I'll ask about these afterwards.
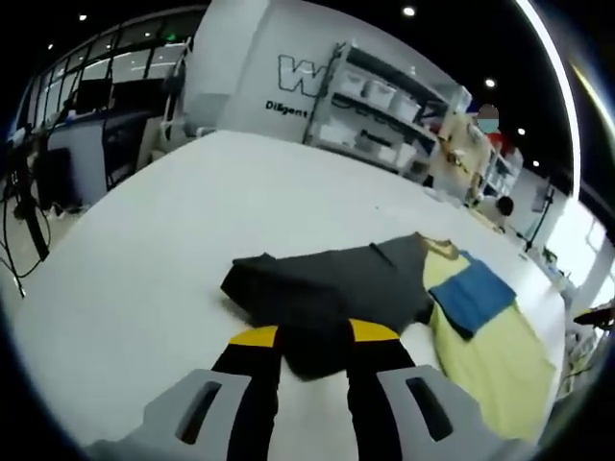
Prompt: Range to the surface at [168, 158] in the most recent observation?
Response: 0.34 m.

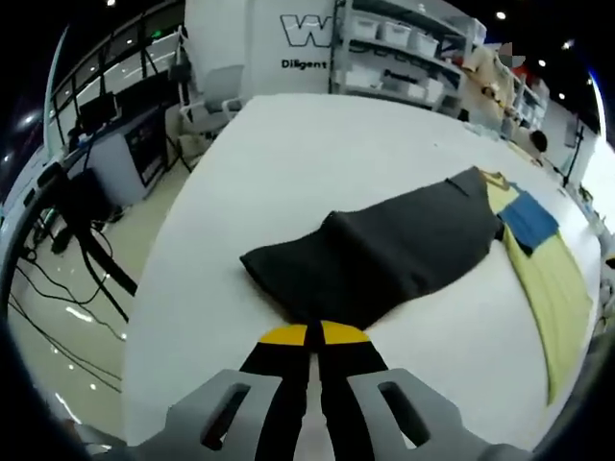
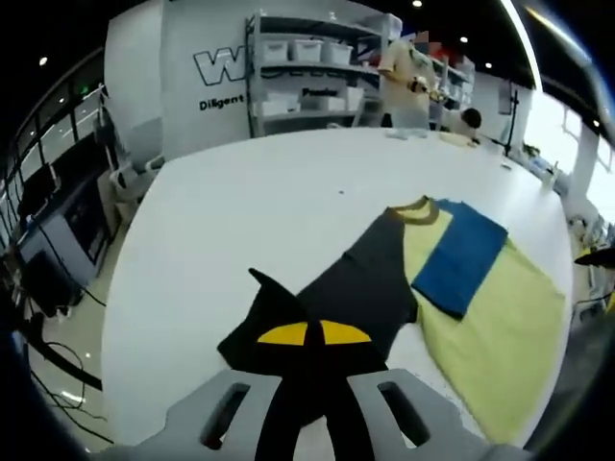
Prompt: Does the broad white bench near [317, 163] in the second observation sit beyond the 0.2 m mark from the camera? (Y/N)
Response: Y.

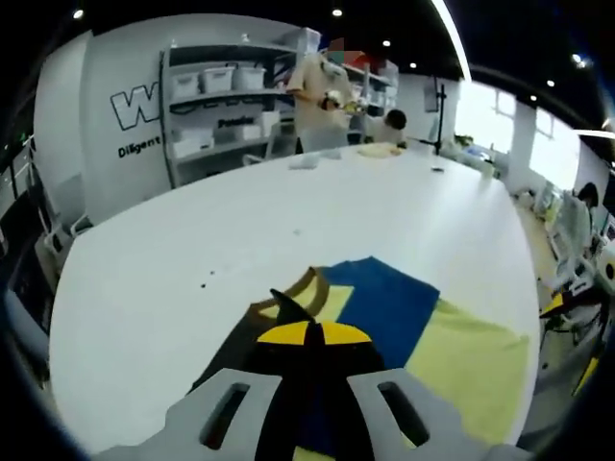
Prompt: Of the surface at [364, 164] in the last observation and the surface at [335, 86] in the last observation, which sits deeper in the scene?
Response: The surface at [335, 86] in the last observation.

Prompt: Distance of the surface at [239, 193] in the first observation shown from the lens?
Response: 0.30 m.

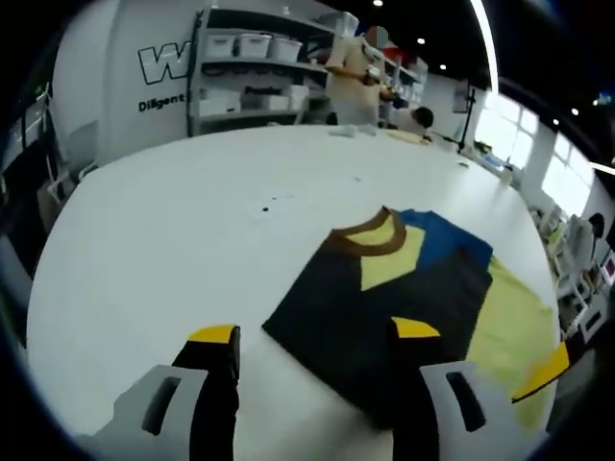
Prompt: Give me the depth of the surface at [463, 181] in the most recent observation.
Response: 0.64 m.

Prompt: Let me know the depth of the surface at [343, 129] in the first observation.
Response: 2.08 m.

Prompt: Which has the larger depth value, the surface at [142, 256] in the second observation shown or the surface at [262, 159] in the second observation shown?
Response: The surface at [142, 256] in the second observation shown.

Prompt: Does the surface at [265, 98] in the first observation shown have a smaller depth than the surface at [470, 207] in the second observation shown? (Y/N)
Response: N.

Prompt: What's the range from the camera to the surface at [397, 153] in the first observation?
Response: 2.19 m.

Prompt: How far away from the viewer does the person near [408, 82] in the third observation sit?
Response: 1.05 m.

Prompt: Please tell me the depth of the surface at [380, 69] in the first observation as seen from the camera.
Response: 1.73 m.

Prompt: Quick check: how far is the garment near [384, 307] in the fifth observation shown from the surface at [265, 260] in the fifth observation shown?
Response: 0.13 m.

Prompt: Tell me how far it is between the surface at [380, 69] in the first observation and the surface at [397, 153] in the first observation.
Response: 1.07 m.

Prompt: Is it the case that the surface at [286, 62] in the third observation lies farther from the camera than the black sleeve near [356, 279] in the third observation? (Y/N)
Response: Y.

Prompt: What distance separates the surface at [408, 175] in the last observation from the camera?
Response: 0.52 m.

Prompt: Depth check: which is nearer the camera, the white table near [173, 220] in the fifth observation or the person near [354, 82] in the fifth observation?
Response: The white table.

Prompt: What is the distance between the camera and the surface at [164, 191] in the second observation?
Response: 1.49 m.

